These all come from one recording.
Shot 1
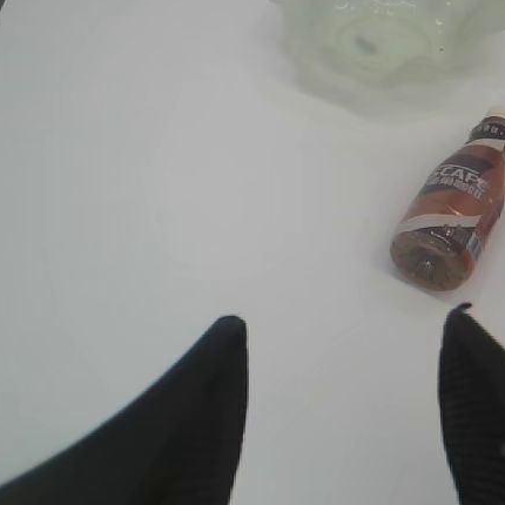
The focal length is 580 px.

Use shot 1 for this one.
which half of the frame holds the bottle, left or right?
Right

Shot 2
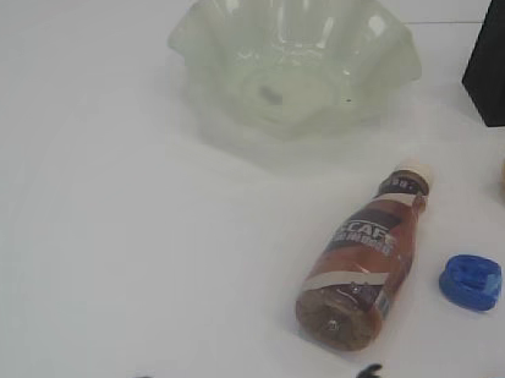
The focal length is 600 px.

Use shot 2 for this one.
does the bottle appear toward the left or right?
Right

